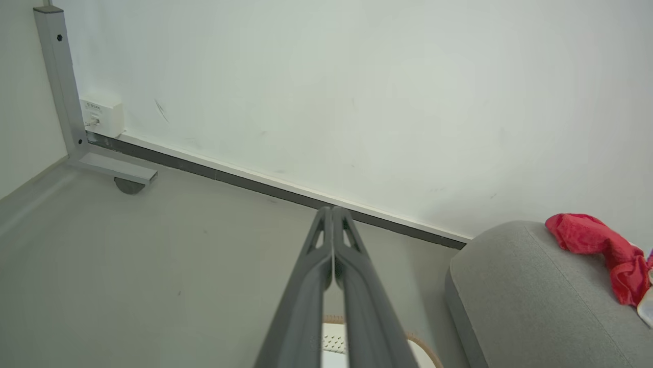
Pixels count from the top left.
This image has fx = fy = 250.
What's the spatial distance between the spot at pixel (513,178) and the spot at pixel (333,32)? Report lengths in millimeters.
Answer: Approx. 688 mm
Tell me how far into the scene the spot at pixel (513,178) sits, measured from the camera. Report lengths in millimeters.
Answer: Approx. 766 mm
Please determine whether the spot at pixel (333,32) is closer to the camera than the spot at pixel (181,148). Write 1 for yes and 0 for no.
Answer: 1
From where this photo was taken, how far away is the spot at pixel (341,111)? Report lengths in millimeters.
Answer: Approx. 650 mm
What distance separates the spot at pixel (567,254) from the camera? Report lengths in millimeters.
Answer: Approx. 479 mm
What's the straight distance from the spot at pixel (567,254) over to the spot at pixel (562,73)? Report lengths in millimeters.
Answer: Approx. 440 mm
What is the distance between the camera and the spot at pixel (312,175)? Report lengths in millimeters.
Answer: Approx. 772 mm
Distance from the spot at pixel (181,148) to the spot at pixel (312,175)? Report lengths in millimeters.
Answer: Approx. 390 mm
